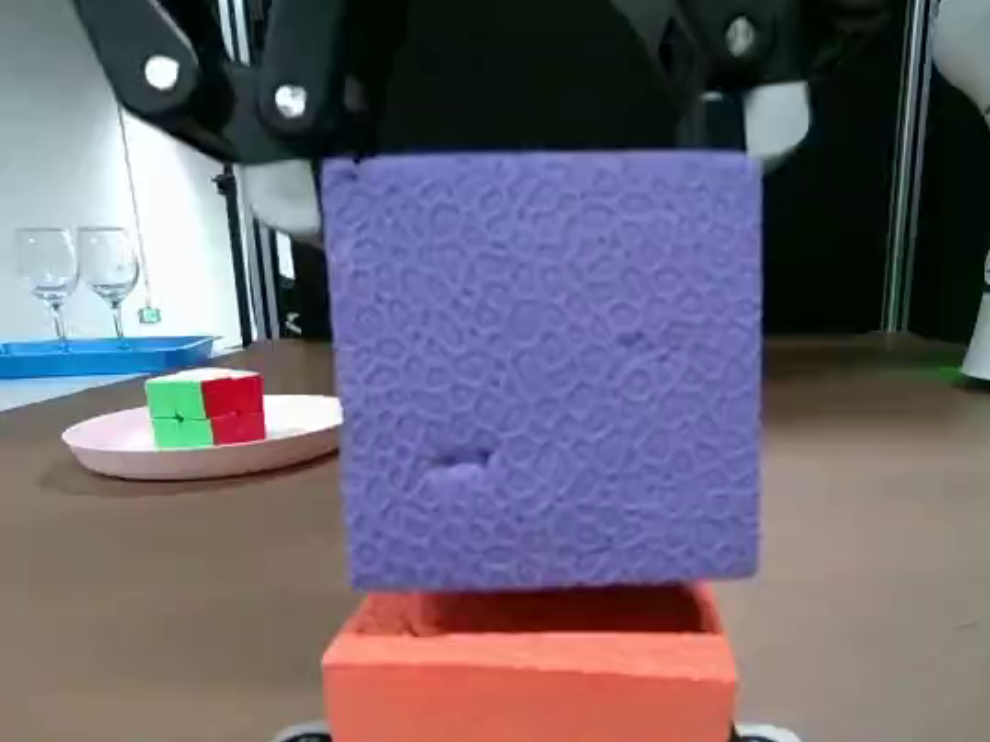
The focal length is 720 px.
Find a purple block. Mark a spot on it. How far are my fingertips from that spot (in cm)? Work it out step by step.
Where the fingertips would meet: pixel (553, 680), depth ≈ 15.6 cm
Purple block: pixel (548, 337), depth ≈ 9.0 cm
Forward = object depth - fingertip depth = 9.0 - 15.6 = -6.6 cm
Right of the fingertips ≈ 0.3 cm
Down from the fingertips ≈ -6.5 cm
Distance = sqrt(forward^2 + right^2 + down^2) = sqrt((-6.6)^2 + 0.3^2 + (-6.5)^2) = 9.3 cm
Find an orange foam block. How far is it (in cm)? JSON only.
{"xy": [528, 737], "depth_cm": 10.4}
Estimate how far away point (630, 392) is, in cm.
9.3
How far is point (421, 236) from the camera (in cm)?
8.8
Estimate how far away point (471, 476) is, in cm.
9.4
